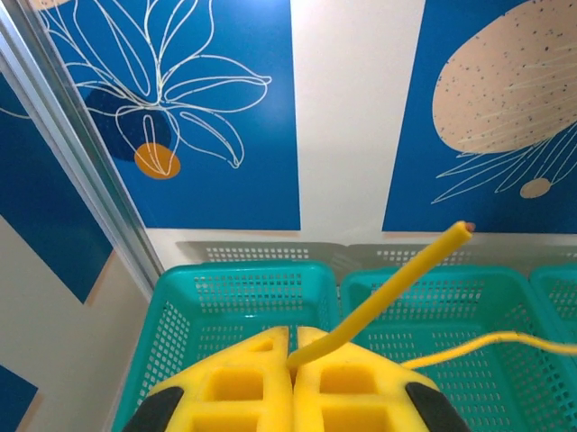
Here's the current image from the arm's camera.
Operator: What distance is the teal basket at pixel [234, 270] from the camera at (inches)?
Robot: About 21.0 inches
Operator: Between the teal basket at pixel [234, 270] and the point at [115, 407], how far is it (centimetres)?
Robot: About 27.9 centimetres
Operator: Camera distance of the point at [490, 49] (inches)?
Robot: About 13.6 inches
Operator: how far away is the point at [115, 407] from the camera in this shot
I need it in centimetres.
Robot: About 53.5 centimetres
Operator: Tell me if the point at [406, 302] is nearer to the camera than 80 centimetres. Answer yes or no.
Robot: Yes
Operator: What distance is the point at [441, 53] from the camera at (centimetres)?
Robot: About 35.1 centimetres
